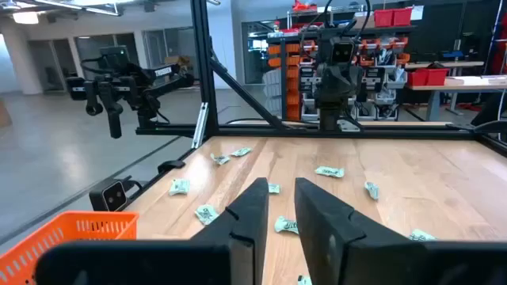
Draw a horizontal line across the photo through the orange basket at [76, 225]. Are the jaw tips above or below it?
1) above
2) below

1) above

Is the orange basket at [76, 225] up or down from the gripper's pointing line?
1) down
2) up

1) down

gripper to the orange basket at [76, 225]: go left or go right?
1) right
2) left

2) left

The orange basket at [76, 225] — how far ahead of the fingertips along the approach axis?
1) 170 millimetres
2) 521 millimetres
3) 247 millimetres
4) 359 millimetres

1) 170 millimetres

